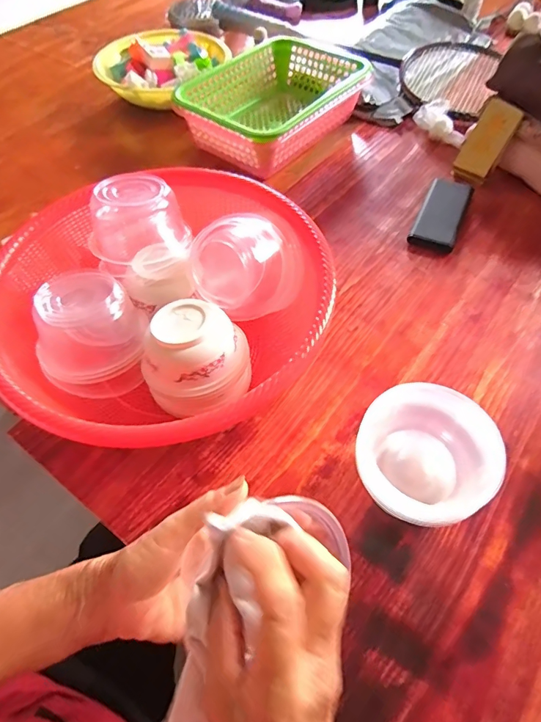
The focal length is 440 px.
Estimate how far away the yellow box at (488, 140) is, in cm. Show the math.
Edge pixels: (512, 105), (467, 182)
Actual size ~ 13.7 cm
Size in the image = sqrt((512 - 467)**2 + (182 - 105)**2) = 89 px
Distance = focal length * actual size / size in the image = 440 * 13.7 / 89 = 67.7 cm
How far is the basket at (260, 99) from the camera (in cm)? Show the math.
Edge pixels: (199, 147), (363, 58)
Actual size ~ 31.9 cm
Size in the image = sqrt((363 - 199)**2 + (147 - 58)**2) = 187 px
Distance = focal length * actual size / size in the image = 440 * 31.9 / 187 = 75.1 cm
